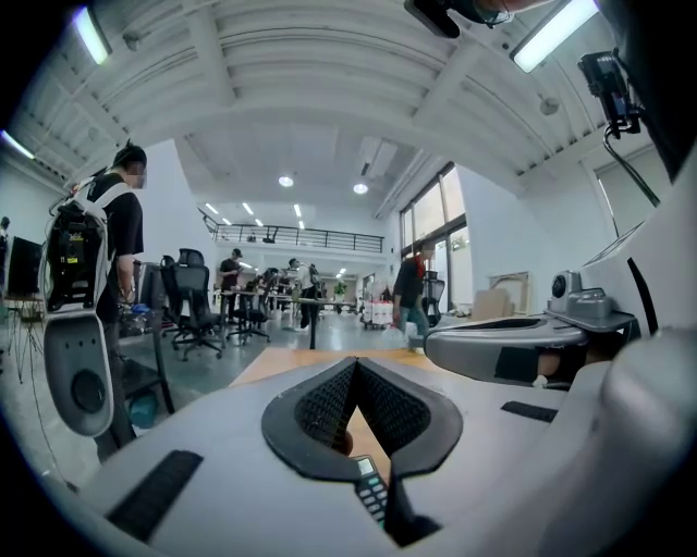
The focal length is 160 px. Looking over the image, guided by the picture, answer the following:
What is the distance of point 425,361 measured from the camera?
76.4cm

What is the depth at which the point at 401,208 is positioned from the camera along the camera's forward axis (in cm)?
613.5

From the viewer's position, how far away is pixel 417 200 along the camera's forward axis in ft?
17.351

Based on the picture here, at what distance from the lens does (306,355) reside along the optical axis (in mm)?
808

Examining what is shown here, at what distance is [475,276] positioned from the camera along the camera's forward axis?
2670 millimetres

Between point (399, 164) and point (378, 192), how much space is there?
142.5 cm

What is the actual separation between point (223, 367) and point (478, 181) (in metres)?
4.866

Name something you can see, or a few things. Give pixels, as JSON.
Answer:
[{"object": "calculator", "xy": [370, 491]}]

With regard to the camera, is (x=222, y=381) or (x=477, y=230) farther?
(x=477, y=230)

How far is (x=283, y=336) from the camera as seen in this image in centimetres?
276.9

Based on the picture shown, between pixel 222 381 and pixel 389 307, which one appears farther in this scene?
pixel 389 307

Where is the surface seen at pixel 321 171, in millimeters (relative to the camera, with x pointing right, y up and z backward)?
(-1080, 3624, -5028)

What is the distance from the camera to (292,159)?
4.494 meters

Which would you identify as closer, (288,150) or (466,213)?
(466,213)

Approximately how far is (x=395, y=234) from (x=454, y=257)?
116.24 inches

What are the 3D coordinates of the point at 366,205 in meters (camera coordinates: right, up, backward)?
(0.557, 3.055, -6.648)

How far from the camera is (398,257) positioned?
6125 millimetres

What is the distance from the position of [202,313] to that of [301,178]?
18.445 feet
